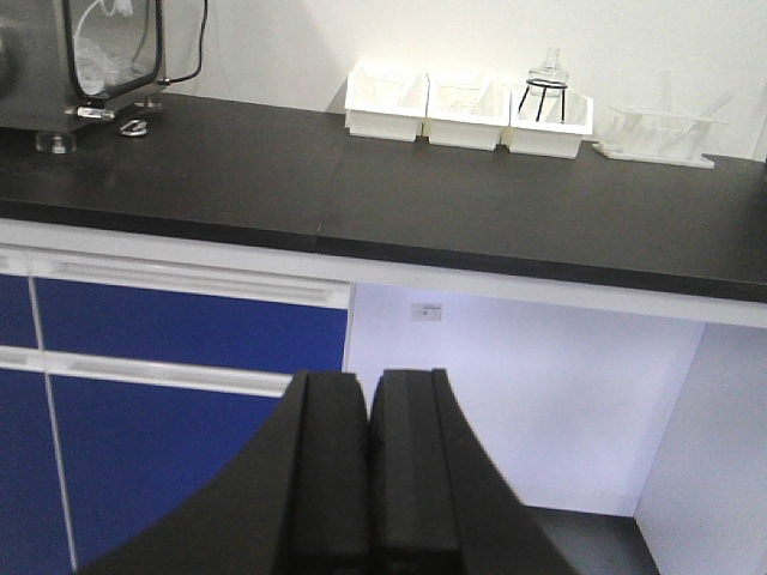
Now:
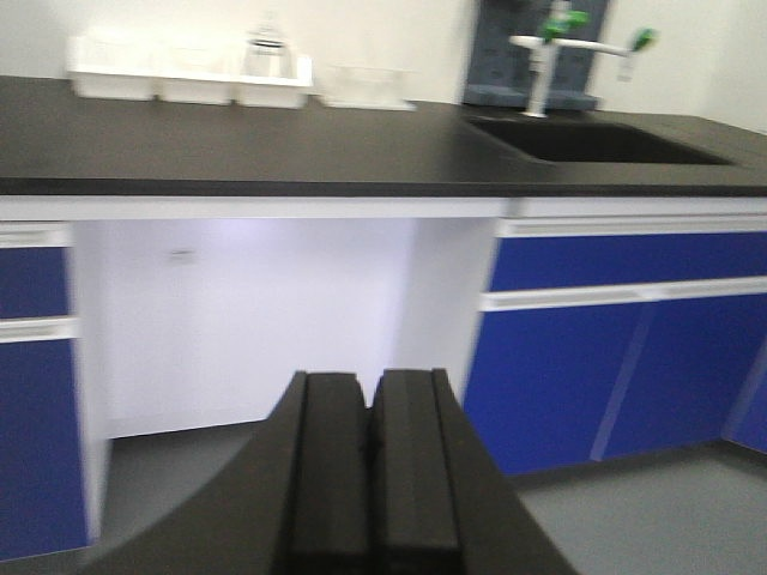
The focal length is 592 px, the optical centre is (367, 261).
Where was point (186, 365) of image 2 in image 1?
hidden
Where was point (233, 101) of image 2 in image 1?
[501, 146]
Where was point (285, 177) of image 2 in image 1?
[600, 260]
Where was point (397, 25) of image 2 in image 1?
[701, 65]
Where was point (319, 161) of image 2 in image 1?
[631, 237]
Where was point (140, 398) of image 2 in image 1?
hidden
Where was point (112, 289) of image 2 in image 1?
[350, 335]
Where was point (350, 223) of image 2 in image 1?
[623, 299]
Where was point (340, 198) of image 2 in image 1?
[668, 293]
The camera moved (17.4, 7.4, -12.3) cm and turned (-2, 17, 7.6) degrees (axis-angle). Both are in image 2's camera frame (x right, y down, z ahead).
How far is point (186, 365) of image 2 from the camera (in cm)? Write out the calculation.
In image 1: hidden, so can't triangulate
Depth by eye ≈ 136.2 cm
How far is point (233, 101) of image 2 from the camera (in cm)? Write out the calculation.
In image 1: (501, 146)
Lens distortion: small
With the camera's turn undone = (501, 146) rotated by (2, -17, -7.6) degrees = (306, 122)
Disparity in x = 306 - 233 = 73 px
Pixels from centre = 306 - 367 = -61 px
Depth = (focal length * move right - pixels from centre * move ahead) / disparity = (592 * 17.4 - (-61) * (-12.3)) / 73 = (10300.8 - 750.3) / 73 = 9550.5 / 73 = 130.8 cm
